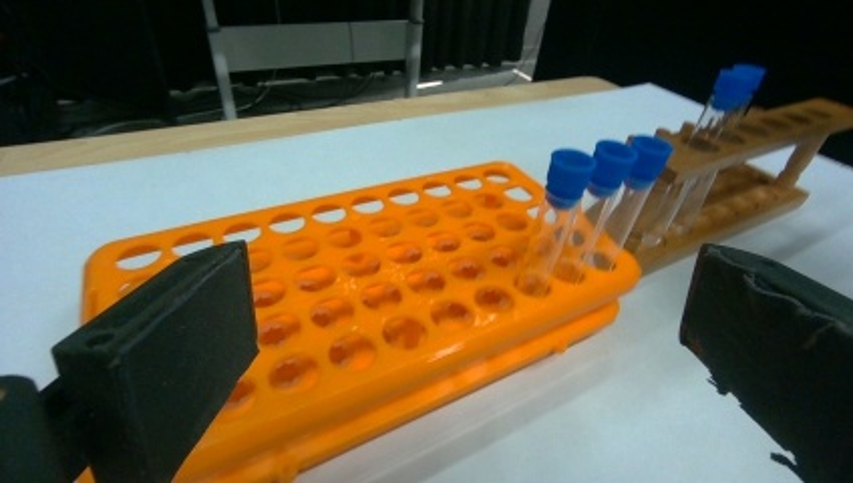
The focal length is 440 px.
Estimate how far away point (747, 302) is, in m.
0.07
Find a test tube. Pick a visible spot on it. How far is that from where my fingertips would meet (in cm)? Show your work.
Where the fingertips would meet: pixel (464, 271), depth ~ 11.4 cm
Test tube: pixel (572, 164), depth ~ 16.3 cm
Forward = object depth - fingertip depth = 16.3 - 11.4 = 4.9 cm
Right of the fingertips ~ 4.5 cm
Down from the fingertips ~ -3.7 cm
Straight-line distance = sqrt(forward**2 + right**2 + down**2) = sqrt(4.9**2 + 4.5**2 + (-3.7)**2) = 7.6 cm
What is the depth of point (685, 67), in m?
1.10
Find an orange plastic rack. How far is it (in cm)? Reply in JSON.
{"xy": [399, 320], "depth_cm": 18.4}
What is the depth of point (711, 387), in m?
0.23
